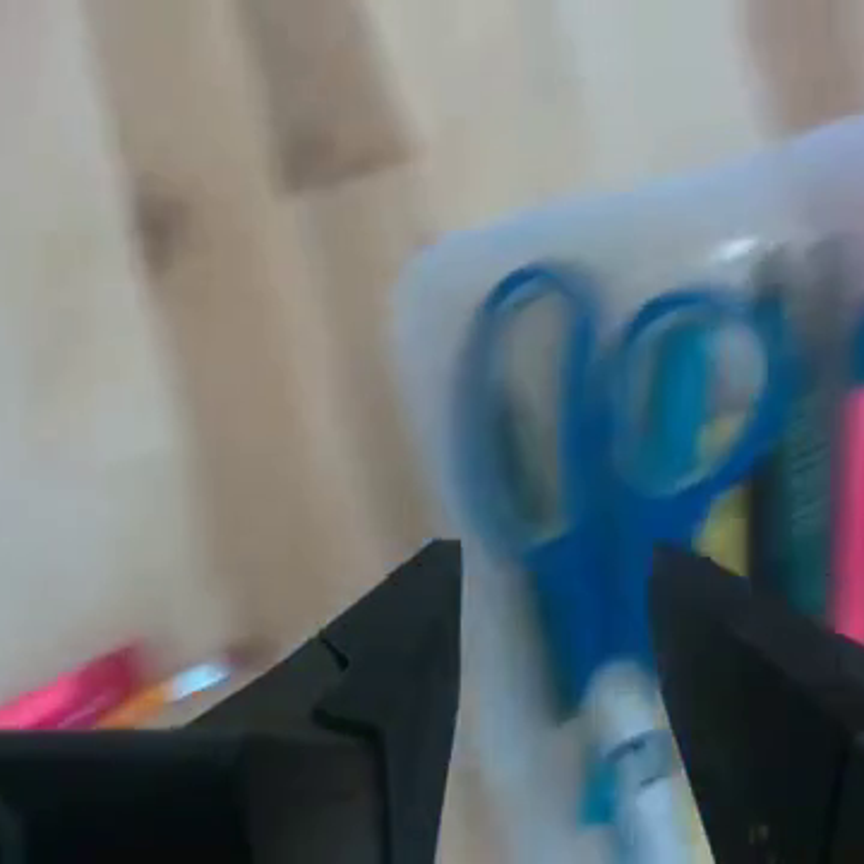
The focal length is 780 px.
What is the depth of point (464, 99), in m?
0.213
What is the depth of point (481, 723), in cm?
20.5
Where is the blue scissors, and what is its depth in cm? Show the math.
Location: (637, 495)
Edges: (579, 706), (634, 316)
Apparent span = sqrt((634 - 579)**2 + (706 - 316)**2) = 394 px
Actual span ~ 9.4 cm
Distance from the camera = focal length * actual span / apparent span = 780 * 9.4 / 394 = 18.6 cm
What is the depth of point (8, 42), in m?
0.228
